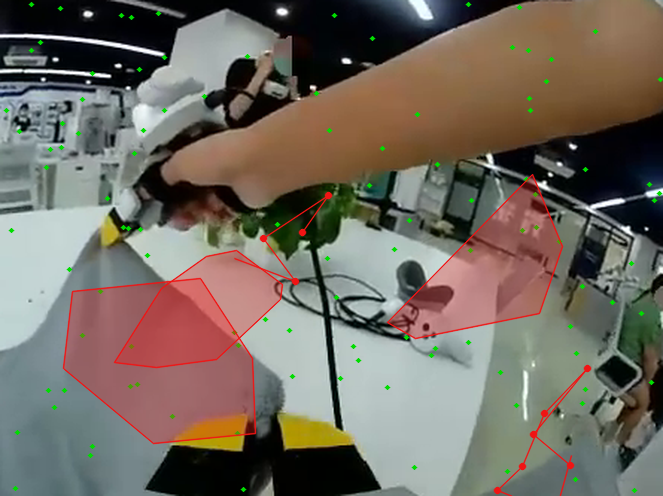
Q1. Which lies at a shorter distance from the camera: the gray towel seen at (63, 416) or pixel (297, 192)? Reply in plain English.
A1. In the depth comparison of the gray towel seen at (63, 416) and pixel (297, 192), the closer one is the gray towel seen at (63, 416).

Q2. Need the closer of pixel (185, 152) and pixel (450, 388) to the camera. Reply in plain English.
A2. In the depth comparison of pixel (185, 152) and pixel (450, 388), the closer one is pixel (185, 152).

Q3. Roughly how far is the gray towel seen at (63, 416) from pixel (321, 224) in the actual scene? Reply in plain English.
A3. Between the gray towel seen at (63, 416) and pixel (321, 224), the distance is 56.3 centimetres.

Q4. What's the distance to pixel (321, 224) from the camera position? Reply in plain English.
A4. Relative to the camera, pixel (321, 224) sits at a depth of 65.8 centimetres.

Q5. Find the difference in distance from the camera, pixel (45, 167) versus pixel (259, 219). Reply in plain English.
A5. Pixel (45, 167) is farther from the camera than pixel (259, 219) by 106.5 centimetres.

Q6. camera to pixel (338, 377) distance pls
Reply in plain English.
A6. The z-distance from the camera to pixel (338, 377) is 42.4 centimetres.

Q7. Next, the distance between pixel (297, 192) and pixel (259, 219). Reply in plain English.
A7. Straight-line distance, pixel (297, 192) to pixel (259, 219): 9.8 centimetres.

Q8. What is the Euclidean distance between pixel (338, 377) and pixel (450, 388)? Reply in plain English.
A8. The distance of pixel (338, 377) from pixel (450, 388) is about 19.9 centimetres.

